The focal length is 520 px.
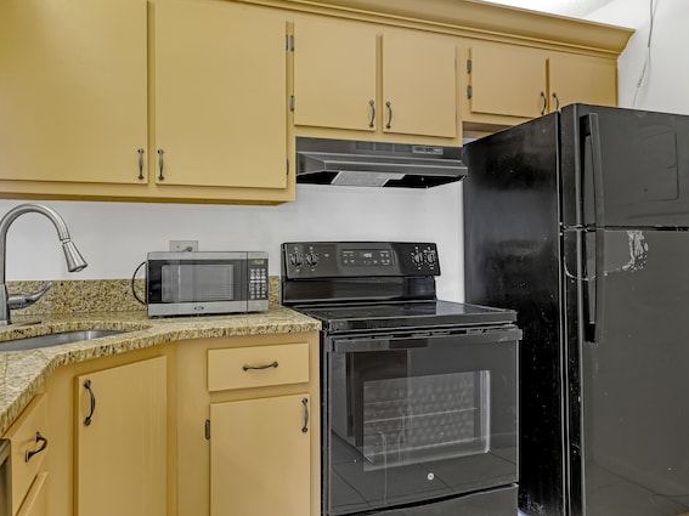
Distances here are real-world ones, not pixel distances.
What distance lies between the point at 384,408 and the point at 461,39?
1.64 meters

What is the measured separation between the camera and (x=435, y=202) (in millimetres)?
2617

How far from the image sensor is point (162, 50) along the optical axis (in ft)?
6.24

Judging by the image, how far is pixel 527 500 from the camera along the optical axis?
6.98 feet

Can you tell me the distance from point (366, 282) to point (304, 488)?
95 cm

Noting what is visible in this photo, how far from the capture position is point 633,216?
1938mm

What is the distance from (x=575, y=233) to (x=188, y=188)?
1463 millimetres

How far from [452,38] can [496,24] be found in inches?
8.4

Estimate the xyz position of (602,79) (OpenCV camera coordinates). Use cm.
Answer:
(128, -89, 254)

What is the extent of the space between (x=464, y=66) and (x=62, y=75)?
162cm

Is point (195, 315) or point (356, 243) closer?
point (195, 315)

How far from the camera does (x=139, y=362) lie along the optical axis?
1549 millimetres

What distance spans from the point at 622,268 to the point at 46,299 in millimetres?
2224

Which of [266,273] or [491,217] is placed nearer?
[266,273]

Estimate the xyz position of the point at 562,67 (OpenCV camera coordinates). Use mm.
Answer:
(1047, -918, 2455)

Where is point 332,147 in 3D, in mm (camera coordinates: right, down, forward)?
(-49, -455, 2121)

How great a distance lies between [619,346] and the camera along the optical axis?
1.92 metres

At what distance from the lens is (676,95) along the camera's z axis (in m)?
2.36

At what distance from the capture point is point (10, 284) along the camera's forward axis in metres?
2.02

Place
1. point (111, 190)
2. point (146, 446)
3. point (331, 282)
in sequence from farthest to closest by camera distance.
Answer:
point (331, 282)
point (111, 190)
point (146, 446)

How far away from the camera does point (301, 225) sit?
2.42m

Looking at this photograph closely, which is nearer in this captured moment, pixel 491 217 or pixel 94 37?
pixel 94 37

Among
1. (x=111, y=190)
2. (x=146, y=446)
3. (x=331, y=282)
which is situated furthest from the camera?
(x=331, y=282)
